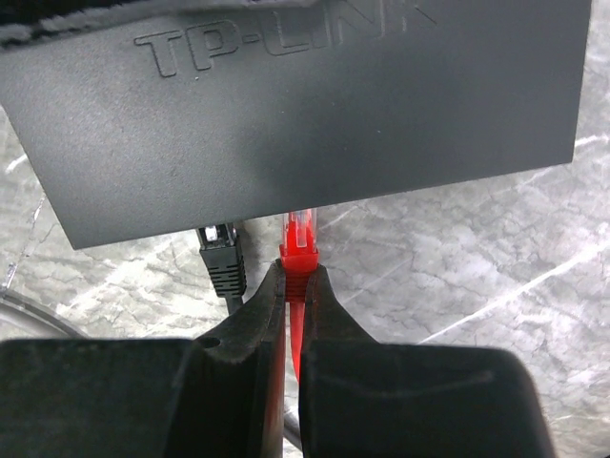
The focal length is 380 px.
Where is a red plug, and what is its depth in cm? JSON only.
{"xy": [299, 255], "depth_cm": 13.3}
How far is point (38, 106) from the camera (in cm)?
9.9
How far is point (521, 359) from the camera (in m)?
0.18
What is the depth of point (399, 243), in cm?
15.1
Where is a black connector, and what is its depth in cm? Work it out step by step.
Pixel: (221, 253)
Endpoints: (209, 271), (243, 264)
Apparent size = sqrt((243 - 209)^2 + (271 - 264)^2) = 35 px
Real size: about 1.3 cm
Depth = focal length * real size / apparent size = 380 * 1.3 / 35 = 14.1 cm
